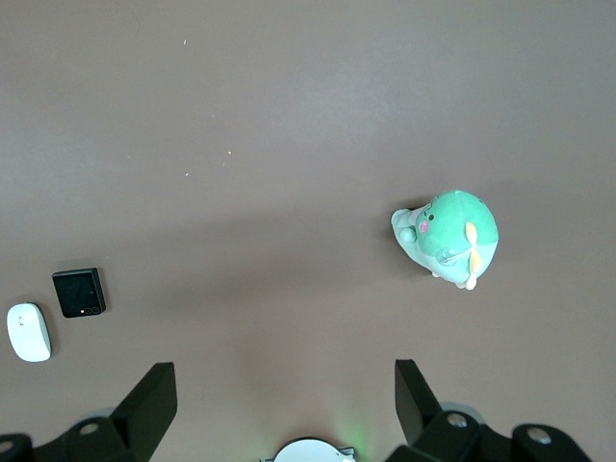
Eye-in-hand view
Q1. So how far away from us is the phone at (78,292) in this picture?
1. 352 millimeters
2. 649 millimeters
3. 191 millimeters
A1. 2

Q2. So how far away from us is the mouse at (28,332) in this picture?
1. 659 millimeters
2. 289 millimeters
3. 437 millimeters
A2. 1

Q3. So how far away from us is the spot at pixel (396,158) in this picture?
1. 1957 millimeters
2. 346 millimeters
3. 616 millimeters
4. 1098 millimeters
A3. 3

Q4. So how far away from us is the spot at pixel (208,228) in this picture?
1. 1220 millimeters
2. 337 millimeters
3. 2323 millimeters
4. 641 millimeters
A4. 4

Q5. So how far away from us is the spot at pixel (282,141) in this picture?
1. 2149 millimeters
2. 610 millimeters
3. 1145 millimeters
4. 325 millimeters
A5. 2

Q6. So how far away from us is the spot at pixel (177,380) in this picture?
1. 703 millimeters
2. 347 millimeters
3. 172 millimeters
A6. 1

